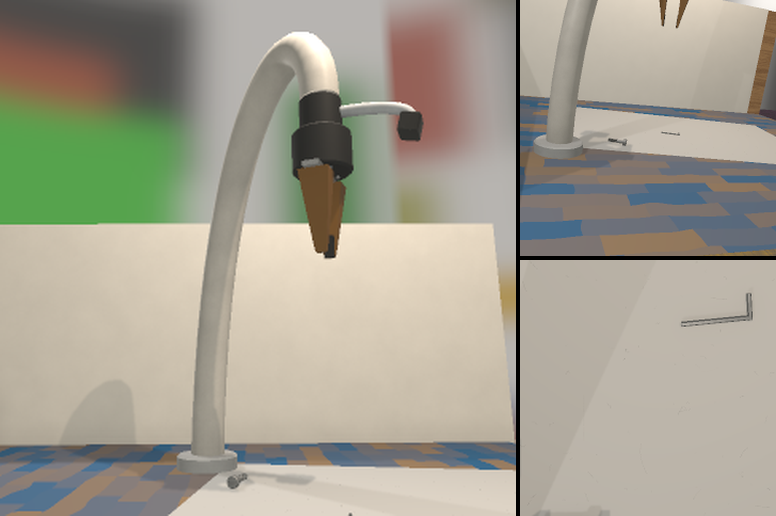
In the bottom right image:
### What's the depth to the hex key at x=725, y=319? Use mm.
~398mm.

### Distance between the hex key at x=725, y=319 and the surface at x=718, y=366 please
Use mm.
~36mm.

### How far away does the surface at x=598, y=422 sit from the point where this was shot? Use mm.
~425mm.

